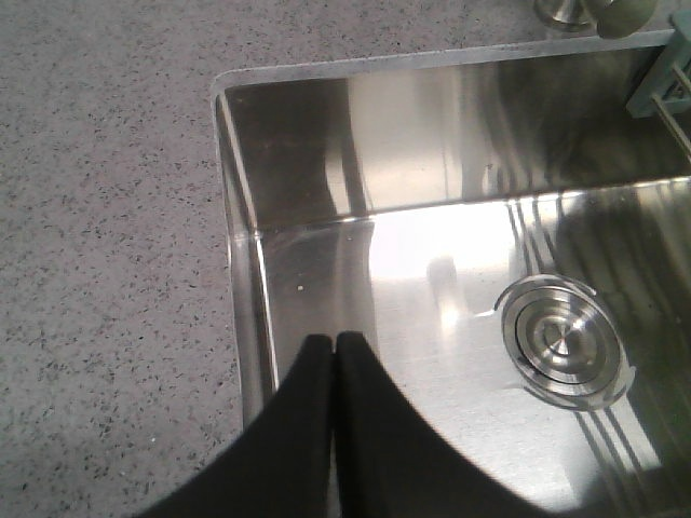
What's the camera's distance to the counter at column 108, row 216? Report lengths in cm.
Looks like 31.6 centimetres.
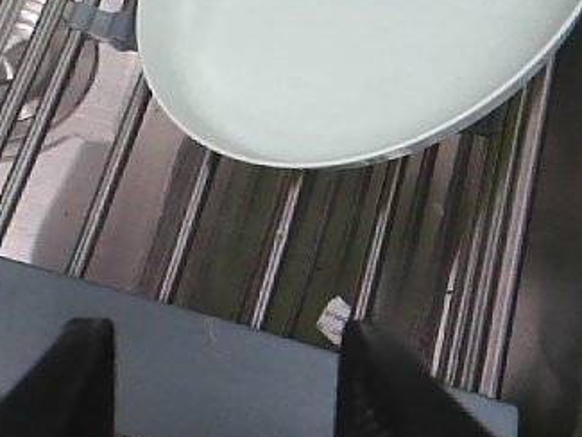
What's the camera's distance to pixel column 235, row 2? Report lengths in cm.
Looks like 36.1 centimetres.
